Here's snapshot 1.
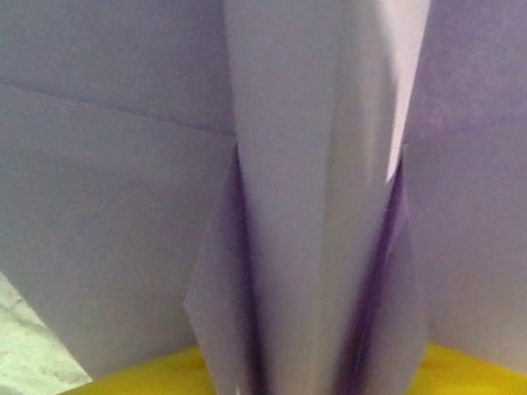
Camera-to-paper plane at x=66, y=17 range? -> approx. 8.6 centimetres
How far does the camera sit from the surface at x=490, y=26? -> approx. 7.9 centimetres
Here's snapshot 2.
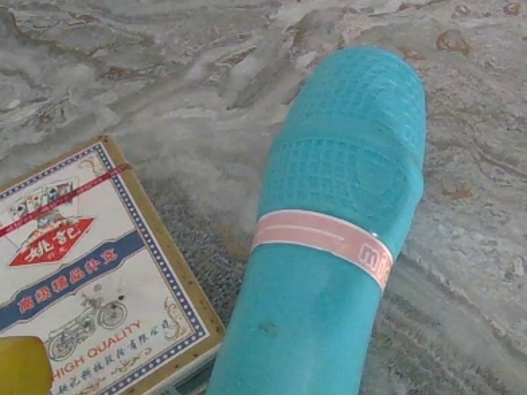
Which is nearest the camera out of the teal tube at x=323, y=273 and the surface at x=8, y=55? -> the teal tube at x=323, y=273
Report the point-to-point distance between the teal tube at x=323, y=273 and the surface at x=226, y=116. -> approx. 10.1 centimetres
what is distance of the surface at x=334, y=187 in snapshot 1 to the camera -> approx. 6.7 centimetres
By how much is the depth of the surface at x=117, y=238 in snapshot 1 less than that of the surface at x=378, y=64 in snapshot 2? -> 6.6 centimetres
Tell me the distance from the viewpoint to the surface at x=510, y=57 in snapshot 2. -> approx. 20.1 centimetres
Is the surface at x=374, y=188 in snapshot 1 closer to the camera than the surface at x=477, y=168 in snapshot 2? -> yep
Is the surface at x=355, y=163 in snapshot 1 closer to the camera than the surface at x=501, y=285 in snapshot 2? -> yep
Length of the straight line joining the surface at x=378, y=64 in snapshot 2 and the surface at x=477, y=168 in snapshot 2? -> approx. 5.5 centimetres
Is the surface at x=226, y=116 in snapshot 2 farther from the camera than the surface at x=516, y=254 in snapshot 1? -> yep
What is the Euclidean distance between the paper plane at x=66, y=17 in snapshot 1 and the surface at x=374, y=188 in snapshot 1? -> approx. 5.6 centimetres
